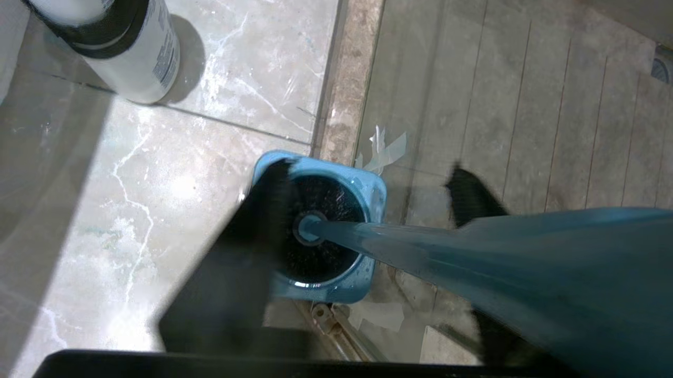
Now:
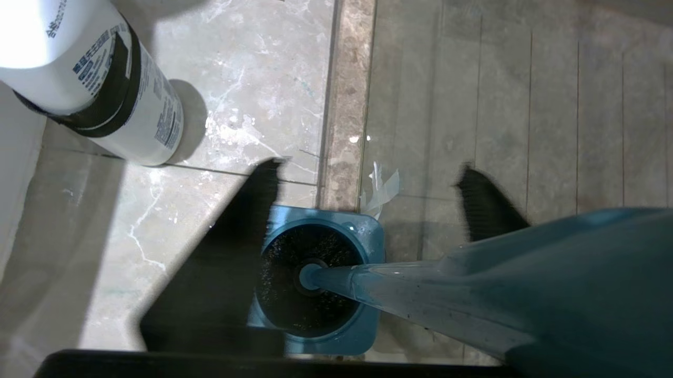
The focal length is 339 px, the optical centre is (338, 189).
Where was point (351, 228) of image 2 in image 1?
[357, 183]
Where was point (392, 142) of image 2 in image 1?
[390, 110]
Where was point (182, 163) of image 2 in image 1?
[174, 104]
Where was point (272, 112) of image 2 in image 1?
[273, 65]
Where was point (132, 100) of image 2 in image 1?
[139, 24]
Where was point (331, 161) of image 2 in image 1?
[330, 122]
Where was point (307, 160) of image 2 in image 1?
[304, 119]
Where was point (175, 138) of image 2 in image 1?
[170, 77]
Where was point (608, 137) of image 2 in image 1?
[582, 134]
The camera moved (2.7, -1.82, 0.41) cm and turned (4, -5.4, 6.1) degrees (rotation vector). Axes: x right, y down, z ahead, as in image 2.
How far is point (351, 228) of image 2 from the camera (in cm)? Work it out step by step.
Match in image 1: (357, 183)
Lens distortion: small
With the camera's turn undone = (357, 183) rotated by (-4, 5.4, -6.1) degrees = (390, 203)
Shift in x = 390 - 351 = 39 px
Pixels from centre = 390 - 338 = 52 px
Depth = (focal length * move right - pixels from centre * move ahead) / shift = (339 * 2.7 - 52 * 0.41) / 39 = (915.3 - 21.32) / 39 = 893.98 / 39 = 22.9 cm
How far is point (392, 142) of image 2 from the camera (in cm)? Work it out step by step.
Match in image 1: (390, 110)
Lens distortion: small
With the camera's turn undone = (390, 110) rotated by (-4, 5.4, -6.1) degrees = (415, 127)
Shift in x = 415 - 392 = 23 px
Pixels from centre = 415 - 338 = 77 px
Depth = (focal length * move right - pixels from centre * move ahead) / shift = (339 * 2.7 - 77 * 0.41) / 23 = (915.3 - 31.57) / 23 = 883.73 / 23 = 38.4 cm
